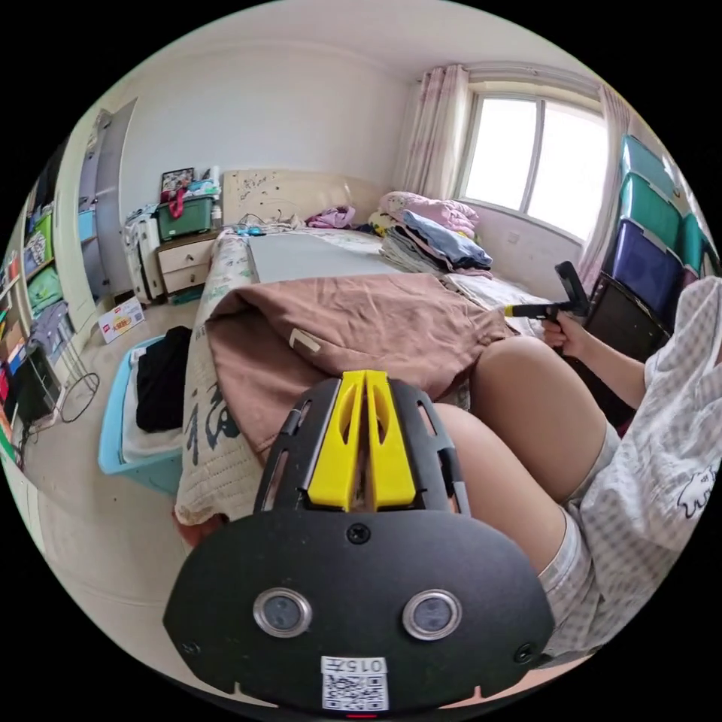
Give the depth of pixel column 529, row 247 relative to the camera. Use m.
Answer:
1.20 metres.
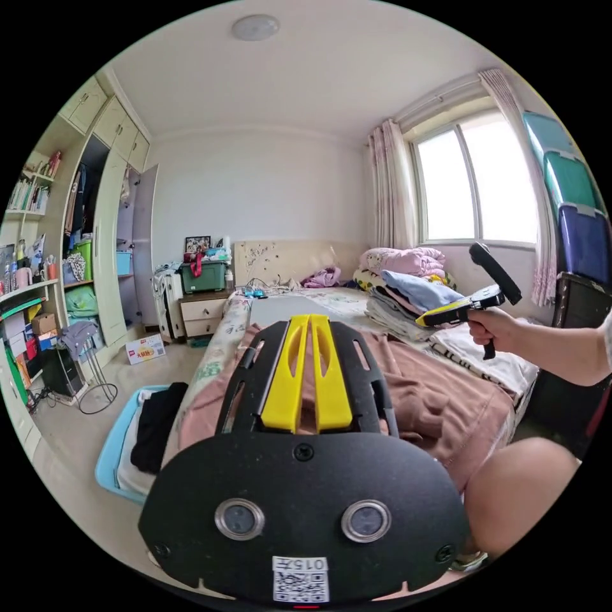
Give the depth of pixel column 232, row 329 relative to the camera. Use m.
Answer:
0.79 metres.
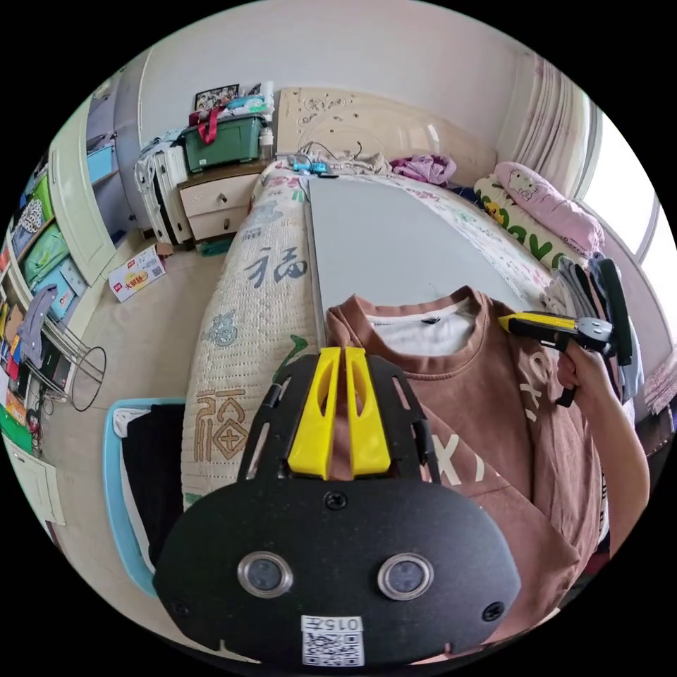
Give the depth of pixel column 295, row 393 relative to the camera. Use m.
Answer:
0.09 metres.
